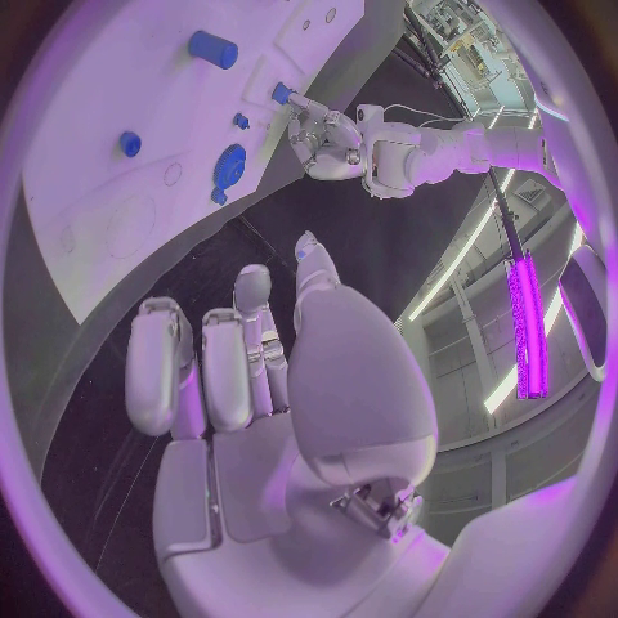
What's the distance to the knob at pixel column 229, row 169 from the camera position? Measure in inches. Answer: It's about 8.1 in away.
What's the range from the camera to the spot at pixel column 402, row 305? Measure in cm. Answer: The spot at pixel column 402, row 305 sits about 124.8 cm away.
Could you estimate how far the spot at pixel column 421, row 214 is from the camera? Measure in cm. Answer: About 97.1 cm from the camera.
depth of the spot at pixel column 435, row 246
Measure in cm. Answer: That's 105.2 cm.
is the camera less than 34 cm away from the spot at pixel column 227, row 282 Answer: No.
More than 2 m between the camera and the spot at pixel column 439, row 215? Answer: No.
